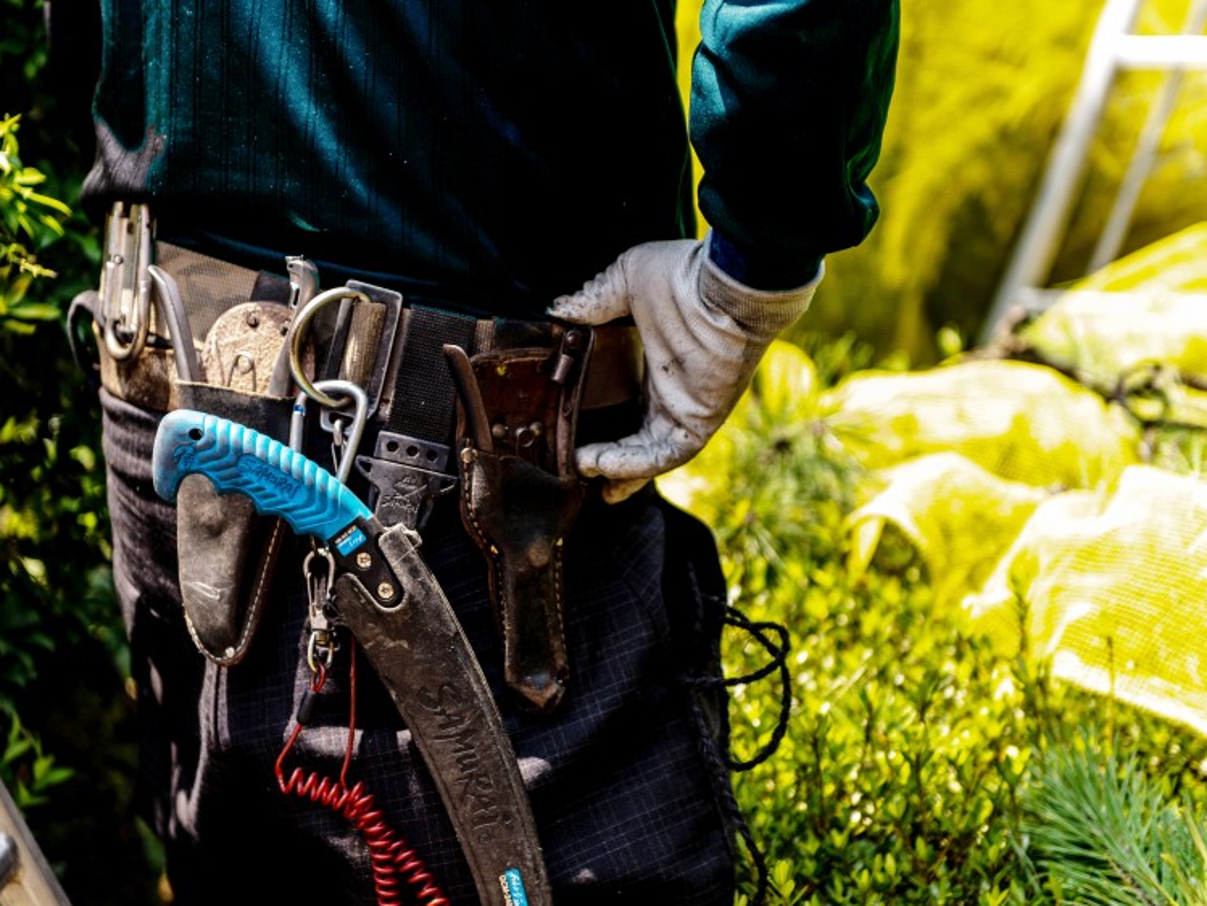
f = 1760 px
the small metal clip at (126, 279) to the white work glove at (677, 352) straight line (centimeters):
32.8
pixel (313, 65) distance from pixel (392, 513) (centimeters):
24.7
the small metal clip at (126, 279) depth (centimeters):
102.9
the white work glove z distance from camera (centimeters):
95.8
